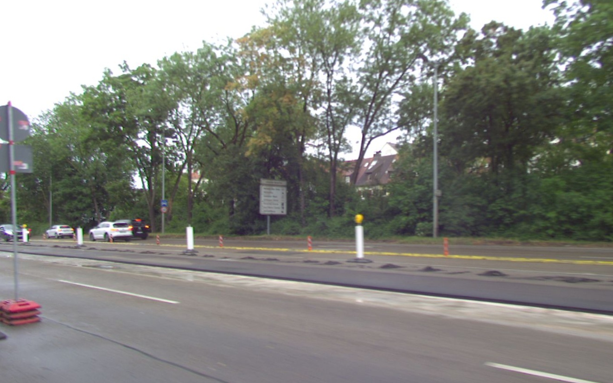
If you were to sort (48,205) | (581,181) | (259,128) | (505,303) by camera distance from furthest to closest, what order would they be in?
(48,205)
(259,128)
(581,181)
(505,303)

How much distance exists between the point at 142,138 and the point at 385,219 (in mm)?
32220

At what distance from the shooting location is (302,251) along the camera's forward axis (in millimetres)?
25043

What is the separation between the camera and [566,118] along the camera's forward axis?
23.4 metres

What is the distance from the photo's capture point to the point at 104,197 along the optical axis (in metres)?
61.2

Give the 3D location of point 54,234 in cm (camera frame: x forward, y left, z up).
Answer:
(5408, 2894, -485)

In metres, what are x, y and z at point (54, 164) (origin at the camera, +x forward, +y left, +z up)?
(59.51, 31.47, 3.16)

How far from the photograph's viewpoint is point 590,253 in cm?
1861

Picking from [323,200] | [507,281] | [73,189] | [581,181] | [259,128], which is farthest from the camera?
[73,189]

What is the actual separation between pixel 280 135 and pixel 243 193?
653 centimetres

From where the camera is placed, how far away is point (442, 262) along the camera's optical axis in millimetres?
16071

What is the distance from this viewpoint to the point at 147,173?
1878 inches

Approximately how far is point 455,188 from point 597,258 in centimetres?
1005

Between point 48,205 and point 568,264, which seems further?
point 48,205

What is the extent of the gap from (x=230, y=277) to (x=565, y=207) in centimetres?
1668

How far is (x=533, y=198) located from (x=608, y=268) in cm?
985

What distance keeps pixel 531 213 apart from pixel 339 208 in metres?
14.0

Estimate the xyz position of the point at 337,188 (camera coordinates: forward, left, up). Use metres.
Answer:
(35.16, -2.38, 0.17)

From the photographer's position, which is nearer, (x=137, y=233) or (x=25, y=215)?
(x=137, y=233)

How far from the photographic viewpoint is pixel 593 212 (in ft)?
66.5

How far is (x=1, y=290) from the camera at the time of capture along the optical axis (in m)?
11.7

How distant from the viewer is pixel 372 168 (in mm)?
79924

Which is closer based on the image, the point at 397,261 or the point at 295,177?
the point at 397,261
